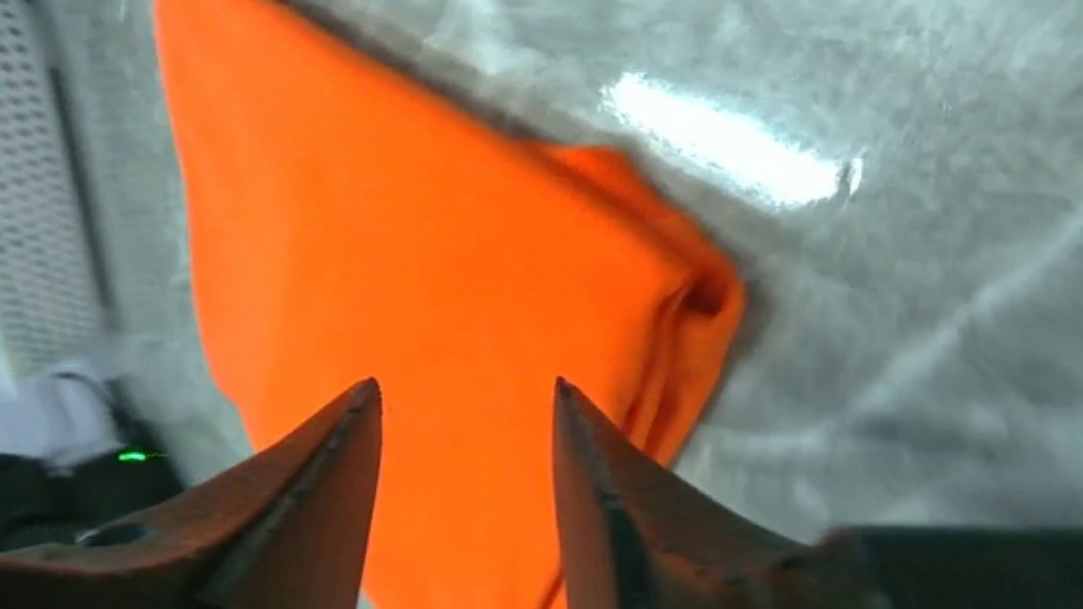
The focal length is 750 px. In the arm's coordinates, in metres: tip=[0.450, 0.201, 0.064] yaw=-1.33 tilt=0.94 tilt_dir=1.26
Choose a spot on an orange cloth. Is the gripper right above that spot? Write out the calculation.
Orange cloth: at (381, 235)
Spot straight below the gripper: (574, 352)
Gap right in the image ≈ -0.073 m
Gap up in the image ≈ 0.009 m
Image right, in the arm's axes = (cos(yaw), sin(yaw)) = (cos(-1.33), sin(-1.33)) = (0.238, -0.971)
Image up, in the arm's axes = (-sin(yaw), cos(yaw)) = (0.971, 0.238)
Move = gap right × image right + gap up × image up = -0.073 × (0.238, -0.971) + 0.009 × (0.971, 0.238) = (-0.009, 0.073) m
Goal = tip + move = (0.450, 0.201) + (-0.009, 0.073) = (0.441, 0.274) m
Distance to move = √((-0.009)² + 0.073²) = 0.074 m
Lined up (within 0.02 m)? 0.074 ≥ 0.02, so no
